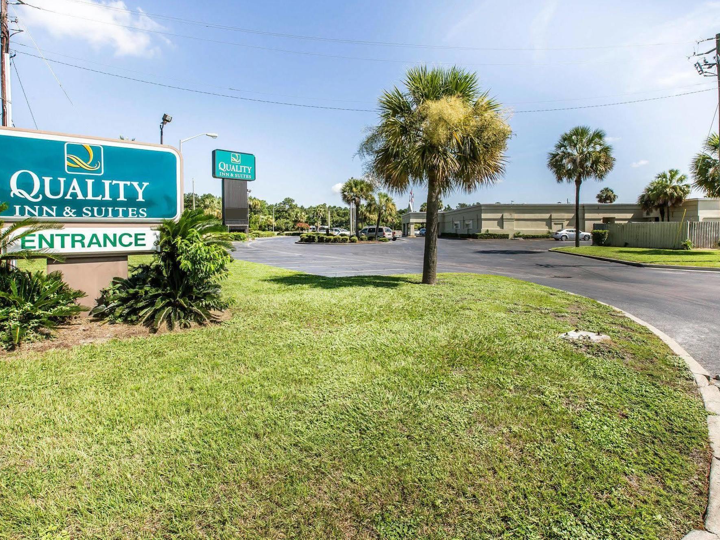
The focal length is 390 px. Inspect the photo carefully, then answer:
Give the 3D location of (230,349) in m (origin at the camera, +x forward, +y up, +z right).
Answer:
(5.13, -1.04, -1.70)

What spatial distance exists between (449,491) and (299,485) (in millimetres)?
993

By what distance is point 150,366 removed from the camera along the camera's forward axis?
4.55 meters

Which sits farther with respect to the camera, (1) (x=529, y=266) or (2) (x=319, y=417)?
(1) (x=529, y=266)

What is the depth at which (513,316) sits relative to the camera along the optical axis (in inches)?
273

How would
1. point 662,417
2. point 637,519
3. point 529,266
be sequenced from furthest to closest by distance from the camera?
point 529,266 → point 662,417 → point 637,519

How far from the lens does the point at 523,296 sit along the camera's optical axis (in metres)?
9.07

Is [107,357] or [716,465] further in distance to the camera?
[107,357]

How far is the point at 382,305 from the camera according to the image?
7699 mm

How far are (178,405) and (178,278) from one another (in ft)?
10.4

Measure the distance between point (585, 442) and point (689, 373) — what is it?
98.0 inches

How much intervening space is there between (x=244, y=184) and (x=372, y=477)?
38708mm

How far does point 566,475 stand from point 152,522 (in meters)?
2.72

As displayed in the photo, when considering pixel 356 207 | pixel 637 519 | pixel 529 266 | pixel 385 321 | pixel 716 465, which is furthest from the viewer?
pixel 356 207

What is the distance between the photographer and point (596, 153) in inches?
1093

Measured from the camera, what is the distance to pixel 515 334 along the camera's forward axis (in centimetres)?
587

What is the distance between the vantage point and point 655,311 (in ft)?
26.8

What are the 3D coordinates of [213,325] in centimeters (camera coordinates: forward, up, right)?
(623, -88, -233)

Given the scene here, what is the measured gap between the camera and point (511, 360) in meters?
4.79

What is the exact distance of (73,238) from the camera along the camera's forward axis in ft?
20.4

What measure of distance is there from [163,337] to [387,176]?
729cm

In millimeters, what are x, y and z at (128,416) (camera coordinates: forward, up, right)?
(3437, -1286, -2029)

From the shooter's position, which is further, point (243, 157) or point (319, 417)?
point (243, 157)
